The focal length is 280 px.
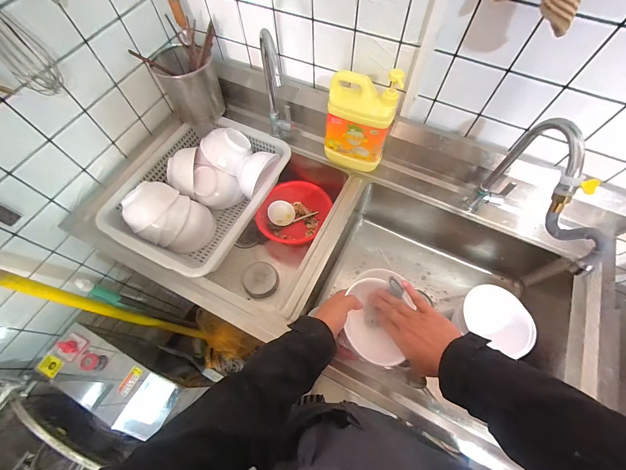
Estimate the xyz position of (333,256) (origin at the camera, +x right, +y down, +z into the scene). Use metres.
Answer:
(0.061, 0.065, 0.831)

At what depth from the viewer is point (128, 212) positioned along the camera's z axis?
2.274 feet

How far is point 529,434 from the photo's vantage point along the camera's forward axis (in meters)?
0.303

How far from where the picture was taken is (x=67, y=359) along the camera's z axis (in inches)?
28.82

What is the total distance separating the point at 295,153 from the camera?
2.585ft

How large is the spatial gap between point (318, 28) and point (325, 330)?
64.6cm

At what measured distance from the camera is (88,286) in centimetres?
64.8

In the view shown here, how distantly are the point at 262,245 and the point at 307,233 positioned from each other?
151mm

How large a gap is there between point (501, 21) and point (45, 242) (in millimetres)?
1072

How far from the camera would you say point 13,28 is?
1.602 feet

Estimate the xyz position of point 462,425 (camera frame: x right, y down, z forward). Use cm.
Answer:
(26.1, 33.1, 48.5)

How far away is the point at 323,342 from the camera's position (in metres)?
0.422

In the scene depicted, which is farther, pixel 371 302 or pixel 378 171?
pixel 378 171

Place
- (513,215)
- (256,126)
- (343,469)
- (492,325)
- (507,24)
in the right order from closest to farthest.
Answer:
(343,469), (507,24), (492,325), (513,215), (256,126)

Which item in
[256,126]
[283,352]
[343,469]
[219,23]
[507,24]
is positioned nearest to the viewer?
[343,469]

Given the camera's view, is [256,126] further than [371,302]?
Yes

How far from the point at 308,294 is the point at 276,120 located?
0.486 meters

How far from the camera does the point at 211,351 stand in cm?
128.8

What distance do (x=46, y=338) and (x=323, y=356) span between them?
2.880 feet

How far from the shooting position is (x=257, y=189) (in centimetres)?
73.4

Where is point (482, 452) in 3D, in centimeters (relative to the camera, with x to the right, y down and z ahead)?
(27.0, 34.9, 44.6)

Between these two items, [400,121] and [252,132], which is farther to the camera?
[252,132]

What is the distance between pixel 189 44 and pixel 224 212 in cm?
47.2
